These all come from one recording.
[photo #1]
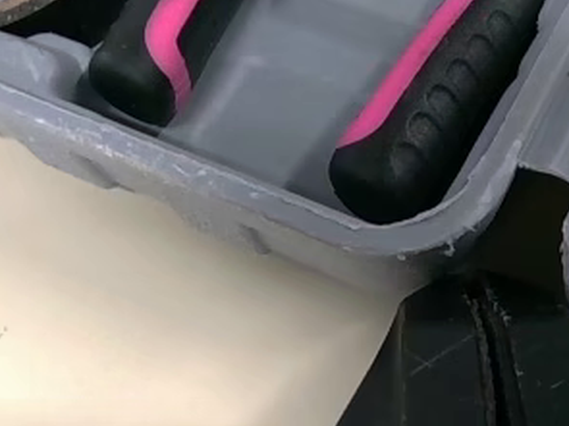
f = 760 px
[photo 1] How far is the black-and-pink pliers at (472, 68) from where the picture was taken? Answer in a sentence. The estimated depth of the black-and-pink pliers at (472, 68) from the camera is 9.1 cm.
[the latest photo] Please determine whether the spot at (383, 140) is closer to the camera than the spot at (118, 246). Yes.
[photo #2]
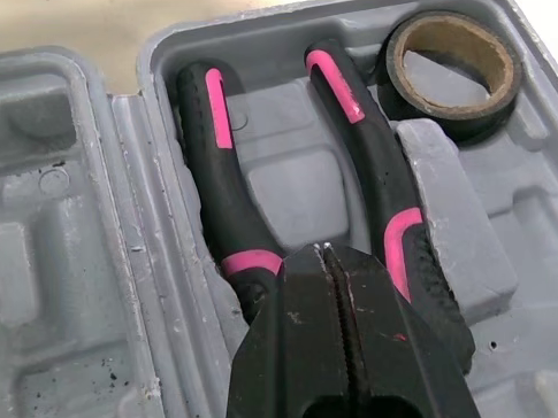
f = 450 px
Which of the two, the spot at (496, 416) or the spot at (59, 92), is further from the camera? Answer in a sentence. When the spot at (496, 416) and the spot at (59, 92) are compared by camera distance, the farther is the spot at (59, 92).
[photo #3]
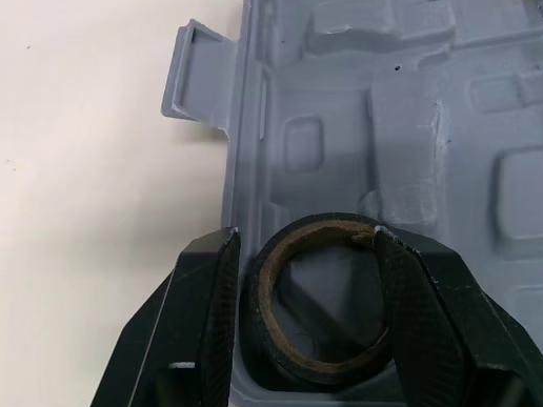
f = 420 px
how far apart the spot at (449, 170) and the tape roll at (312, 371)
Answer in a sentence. The segment joining the spot at (449, 170) and the tape roll at (312, 371) has a length of 6.9 cm.
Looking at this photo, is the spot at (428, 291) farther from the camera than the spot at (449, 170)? No.
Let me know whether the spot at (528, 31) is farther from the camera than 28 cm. No.
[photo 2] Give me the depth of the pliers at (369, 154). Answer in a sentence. The range from the camera to the pliers at (369, 154) is 11.9 cm.
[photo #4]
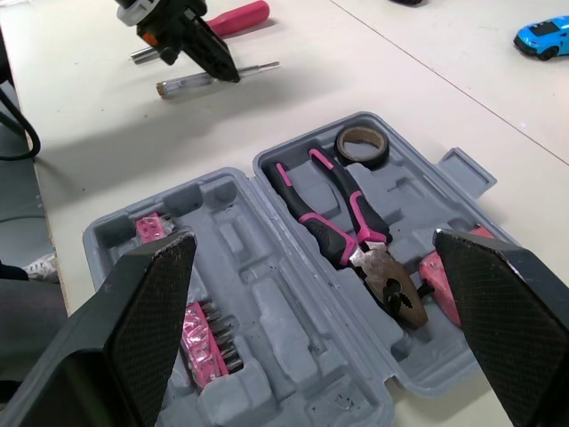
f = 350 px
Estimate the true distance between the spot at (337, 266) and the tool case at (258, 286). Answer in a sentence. A string stretched from the spot at (337, 266) to the tool case at (258, 286) would measure 5.3 cm.
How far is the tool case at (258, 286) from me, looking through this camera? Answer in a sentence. The tool case at (258, 286) lies at roughly 22.1 cm from the camera.
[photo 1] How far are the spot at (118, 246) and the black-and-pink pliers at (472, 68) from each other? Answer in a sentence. Between the spot at (118, 246) and the black-and-pink pliers at (472, 68), the distance is 5.4 cm.
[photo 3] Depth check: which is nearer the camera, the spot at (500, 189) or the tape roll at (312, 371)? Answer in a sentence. For the spot at (500, 189) versus the tape roll at (312, 371), closer to the camera is the tape roll at (312, 371).
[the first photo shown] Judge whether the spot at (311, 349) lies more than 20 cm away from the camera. No.
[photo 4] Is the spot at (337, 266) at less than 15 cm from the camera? No.
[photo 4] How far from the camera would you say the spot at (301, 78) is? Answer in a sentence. The range from the camera to the spot at (301, 78) is 36.6 cm.
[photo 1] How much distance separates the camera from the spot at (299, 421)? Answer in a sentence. The image puts the spot at (299, 421) at a depth of 9.5 cm.
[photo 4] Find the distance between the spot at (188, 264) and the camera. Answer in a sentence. Judging by eye, the spot at (188, 264) is 9.8 cm from the camera.
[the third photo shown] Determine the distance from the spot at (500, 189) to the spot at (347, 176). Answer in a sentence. In the real scene, the spot at (500, 189) and the spot at (347, 176) are separated by 4.1 cm, point to point.
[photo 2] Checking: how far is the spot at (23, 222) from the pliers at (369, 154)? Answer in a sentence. The 3D distance between the spot at (23, 222) and the pliers at (369, 154) comes to 9.0 cm.
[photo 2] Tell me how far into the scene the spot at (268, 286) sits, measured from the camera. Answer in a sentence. The spot at (268, 286) has a depth from the camera of 10.3 cm.
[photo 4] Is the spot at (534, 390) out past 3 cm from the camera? Yes.
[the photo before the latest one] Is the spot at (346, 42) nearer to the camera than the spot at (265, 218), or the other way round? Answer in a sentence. Between the spot at (265, 218) and the spot at (346, 42), the one that comes first in depth is the spot at (265, 218).
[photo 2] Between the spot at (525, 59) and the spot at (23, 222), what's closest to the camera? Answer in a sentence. Between the spot at (525, 59) and the spot at (23, 222), the one closer to the camera is the spot at (23, 222).
